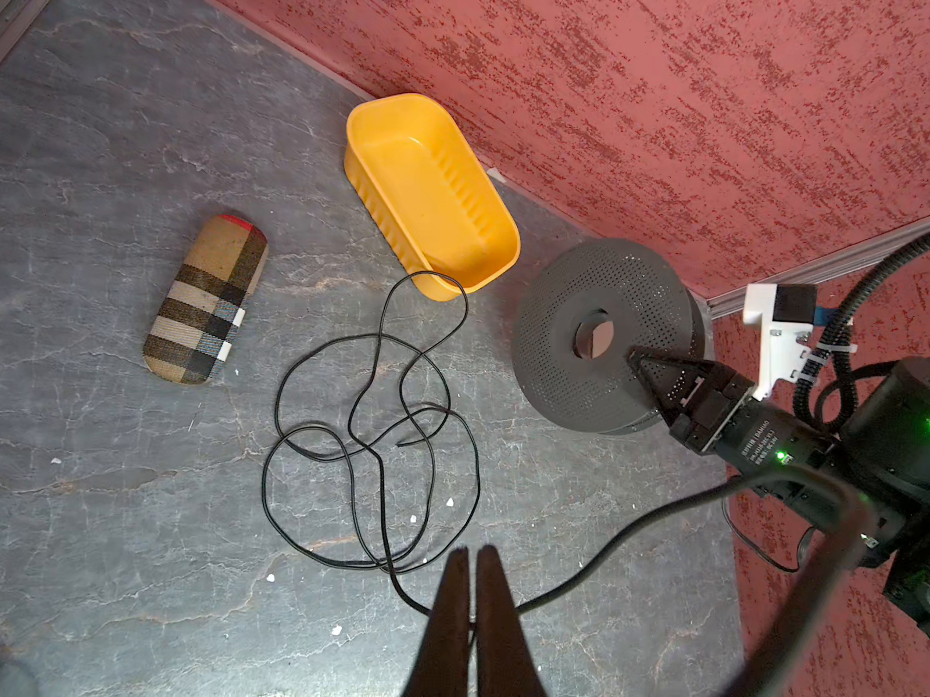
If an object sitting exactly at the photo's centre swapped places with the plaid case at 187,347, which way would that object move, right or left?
Left
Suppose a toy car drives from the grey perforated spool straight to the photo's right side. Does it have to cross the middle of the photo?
No
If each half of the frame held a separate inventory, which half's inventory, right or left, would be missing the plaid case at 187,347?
Right
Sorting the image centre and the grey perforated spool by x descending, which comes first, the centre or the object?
The object
